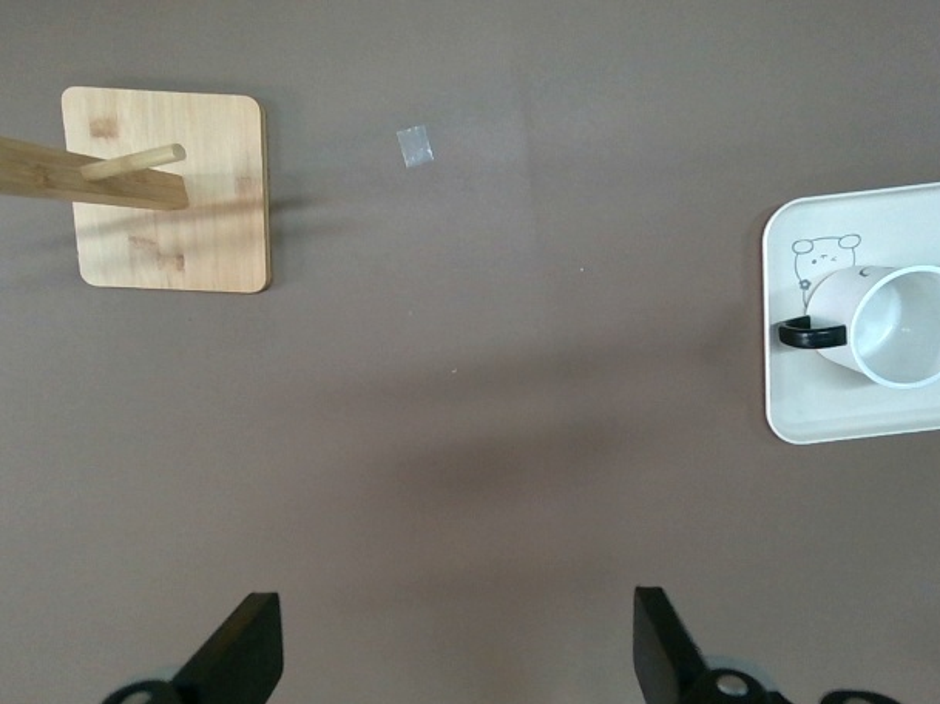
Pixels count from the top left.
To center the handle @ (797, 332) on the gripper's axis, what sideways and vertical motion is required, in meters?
Move 0.246 meters right and 0.070 meters up.
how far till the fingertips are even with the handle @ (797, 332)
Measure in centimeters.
The handle @ (797, 332) is 31.6 centimeters ahead.
